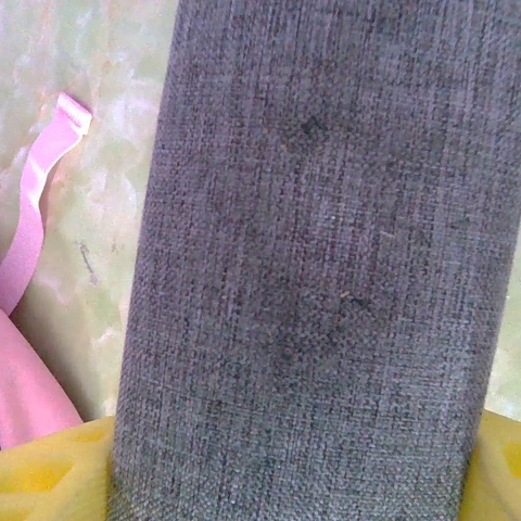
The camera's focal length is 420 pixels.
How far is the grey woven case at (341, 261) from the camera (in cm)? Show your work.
Real span ~ 5.9 cm
Opposite edges: (141, 231), (506, 287)
Apparent span = sqrt((506 - 141)**2 + (287 - 231)**2) = 369 px
Depth = focal length * real span / apparent span = 420 * 5.9 / 369 = 6.7 cm
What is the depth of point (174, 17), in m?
0.198
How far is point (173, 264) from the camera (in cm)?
6.7
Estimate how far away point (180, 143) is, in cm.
6.8
